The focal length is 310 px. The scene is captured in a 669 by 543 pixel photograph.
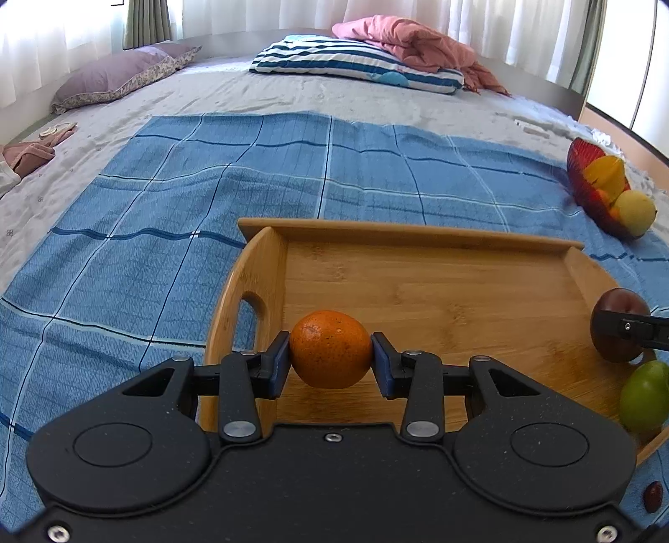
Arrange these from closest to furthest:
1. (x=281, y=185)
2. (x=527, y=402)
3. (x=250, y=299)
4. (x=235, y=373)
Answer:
1. (x=527, y=402)
2. (x=235, y=373)
3. (x=250, y=299)
4. (x=281, y=185)

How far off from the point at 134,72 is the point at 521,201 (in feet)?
4.026

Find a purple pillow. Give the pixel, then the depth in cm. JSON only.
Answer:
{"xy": [116, 78], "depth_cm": 72.4}

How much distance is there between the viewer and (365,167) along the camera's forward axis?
37.8cm

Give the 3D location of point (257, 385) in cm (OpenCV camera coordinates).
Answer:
(-2.5, 4.1, 9.6)

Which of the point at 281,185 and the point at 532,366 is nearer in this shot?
the point at 532,366

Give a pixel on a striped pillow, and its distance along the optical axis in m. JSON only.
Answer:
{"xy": [354, 66], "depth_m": 0.833}

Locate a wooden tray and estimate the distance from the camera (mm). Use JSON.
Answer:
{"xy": [418, 238], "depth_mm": 269}

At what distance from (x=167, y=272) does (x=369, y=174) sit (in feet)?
0.822

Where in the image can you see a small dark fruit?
[652, 497]

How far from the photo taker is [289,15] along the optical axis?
1100 mm

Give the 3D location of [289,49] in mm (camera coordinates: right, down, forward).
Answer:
(-147, -732, 878)

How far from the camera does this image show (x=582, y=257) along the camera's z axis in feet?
0.874

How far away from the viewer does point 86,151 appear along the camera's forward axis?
0.416 m

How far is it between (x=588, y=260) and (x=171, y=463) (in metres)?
0.381

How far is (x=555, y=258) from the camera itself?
0.285m

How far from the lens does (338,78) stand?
2.787 feet

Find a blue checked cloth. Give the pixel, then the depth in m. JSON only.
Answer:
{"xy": [209, 199], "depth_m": 0.293}

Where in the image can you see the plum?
[620,300]

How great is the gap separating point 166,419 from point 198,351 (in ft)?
0.459

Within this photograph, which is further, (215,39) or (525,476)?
(215,39)

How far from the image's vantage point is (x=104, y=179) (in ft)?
1.036

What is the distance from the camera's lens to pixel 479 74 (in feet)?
3.649
